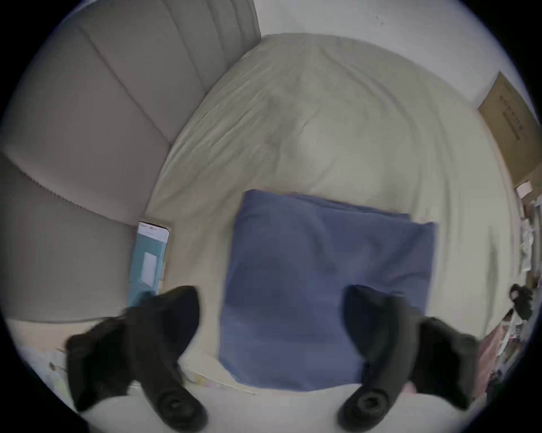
**How far is it from the point at (378, 199) over to the point at (211, 324) (cm)?**
26.0

**How far is it from the point at (179, 240) over to the point at (234, 115) (cm)?**
22.5

**How far is it from the point at (271, 176) over to the point at (338, 201) (cm)?**
8.9

**Say whether the point at (378, 199) is located less than 8 cm from the camera that shot this. Answer yes or no.**
no

**Say the depth of the point at (179, 240). (in cm)**
18.4

**Which is closer: the point at (338, 201), the point at (234, 115)?**
point at (338, 201)

